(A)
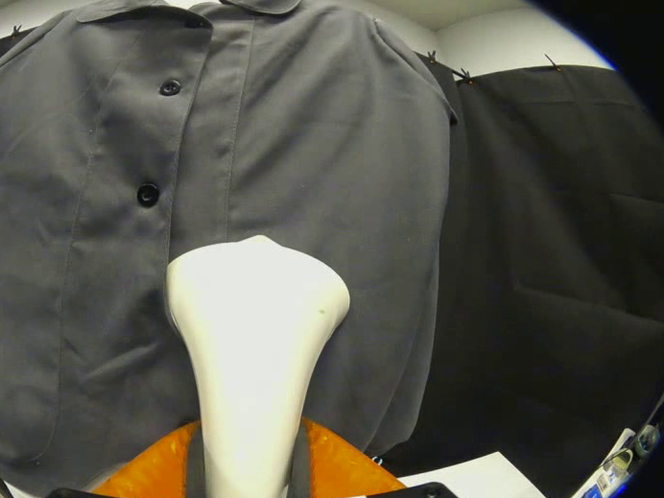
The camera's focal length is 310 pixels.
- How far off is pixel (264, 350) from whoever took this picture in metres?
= 0.124
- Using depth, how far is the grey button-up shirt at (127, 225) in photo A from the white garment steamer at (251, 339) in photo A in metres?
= 0.144
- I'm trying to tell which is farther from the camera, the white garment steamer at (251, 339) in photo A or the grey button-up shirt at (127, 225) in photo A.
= grey button-up shirt
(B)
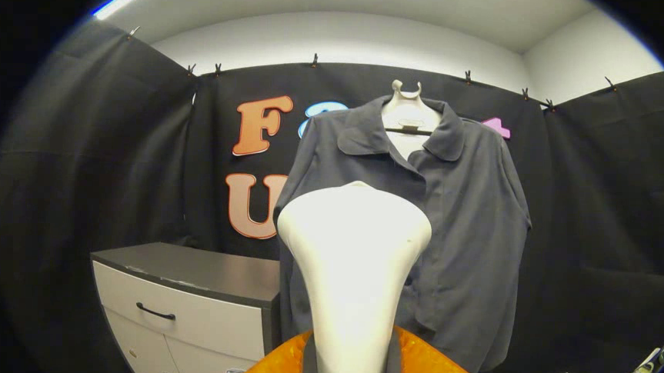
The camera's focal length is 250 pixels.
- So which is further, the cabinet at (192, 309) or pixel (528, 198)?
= pixel (528, 198)
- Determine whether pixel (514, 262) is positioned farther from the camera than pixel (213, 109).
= no
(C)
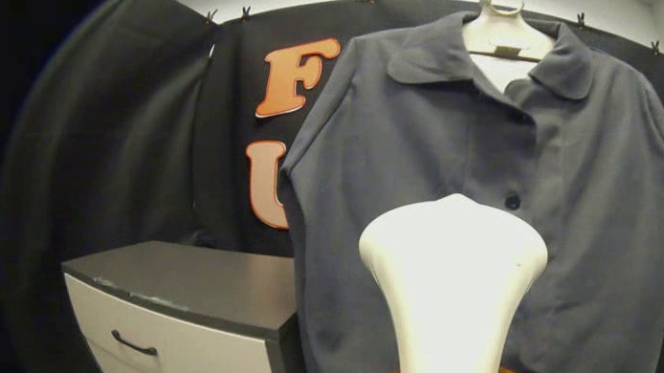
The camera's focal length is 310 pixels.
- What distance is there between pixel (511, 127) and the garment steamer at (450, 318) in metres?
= 0.255
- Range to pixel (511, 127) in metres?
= 0.279
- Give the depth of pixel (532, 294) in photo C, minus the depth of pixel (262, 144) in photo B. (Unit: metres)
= -0.929
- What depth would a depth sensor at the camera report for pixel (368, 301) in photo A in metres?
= 0.229
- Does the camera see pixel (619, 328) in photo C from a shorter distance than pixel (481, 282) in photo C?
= no
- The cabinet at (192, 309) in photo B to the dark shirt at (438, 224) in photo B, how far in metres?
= 0.516
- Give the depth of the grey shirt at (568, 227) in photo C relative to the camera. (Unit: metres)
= 0.245
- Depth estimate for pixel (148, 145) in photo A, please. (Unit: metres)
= 0.190
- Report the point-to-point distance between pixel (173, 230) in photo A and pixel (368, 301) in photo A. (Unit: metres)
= 0.153
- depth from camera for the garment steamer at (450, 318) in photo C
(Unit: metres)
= 0.109
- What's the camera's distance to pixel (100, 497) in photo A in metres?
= 0.039
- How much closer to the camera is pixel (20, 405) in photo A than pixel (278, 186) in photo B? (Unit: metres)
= 1.033
